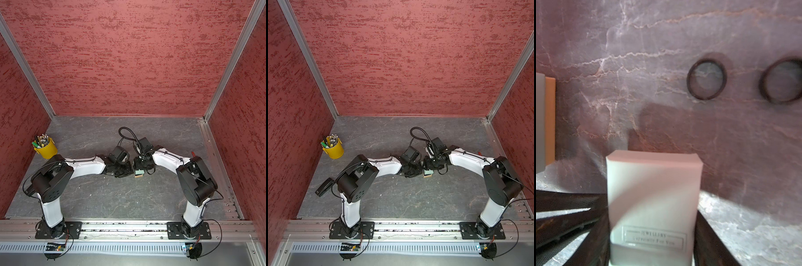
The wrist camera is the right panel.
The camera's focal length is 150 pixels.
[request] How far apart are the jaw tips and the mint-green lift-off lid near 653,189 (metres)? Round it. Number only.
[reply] 0.03
